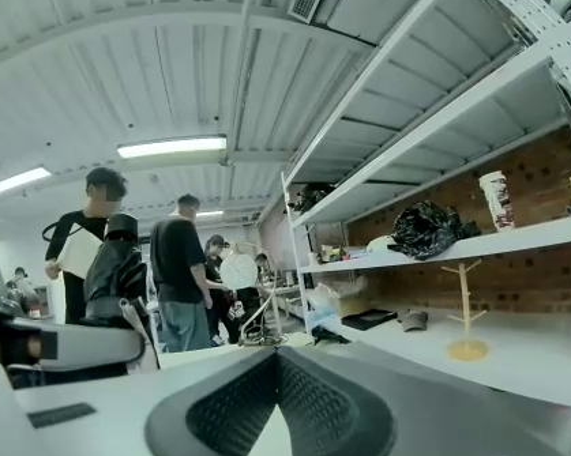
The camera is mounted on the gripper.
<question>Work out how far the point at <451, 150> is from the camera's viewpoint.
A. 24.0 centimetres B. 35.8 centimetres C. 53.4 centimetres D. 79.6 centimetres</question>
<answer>D</answer>
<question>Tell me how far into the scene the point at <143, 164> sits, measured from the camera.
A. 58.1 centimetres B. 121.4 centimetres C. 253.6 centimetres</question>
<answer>C</answer>
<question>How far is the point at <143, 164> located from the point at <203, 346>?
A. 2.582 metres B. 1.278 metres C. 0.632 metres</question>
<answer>A</answer>
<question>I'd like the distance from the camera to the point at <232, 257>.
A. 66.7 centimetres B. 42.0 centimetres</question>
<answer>A</answer>
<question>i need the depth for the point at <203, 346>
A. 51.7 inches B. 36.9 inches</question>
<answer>A</answer>
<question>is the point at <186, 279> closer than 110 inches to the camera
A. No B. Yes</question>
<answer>B</answer>
